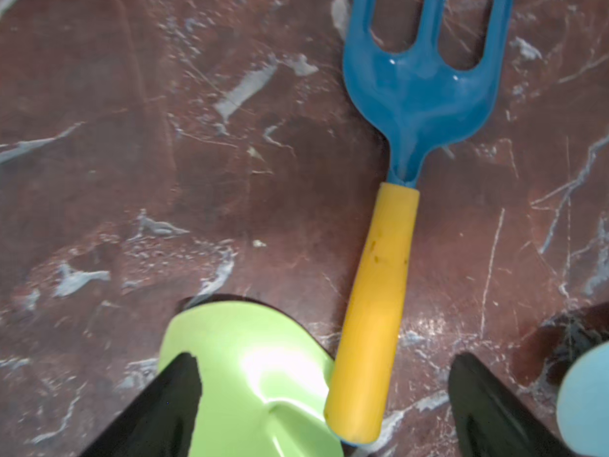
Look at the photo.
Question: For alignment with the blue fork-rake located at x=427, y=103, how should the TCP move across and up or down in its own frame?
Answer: right: 4.5 cm and up: 5.2 cm

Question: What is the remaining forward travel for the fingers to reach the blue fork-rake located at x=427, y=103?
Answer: 8.3 cm

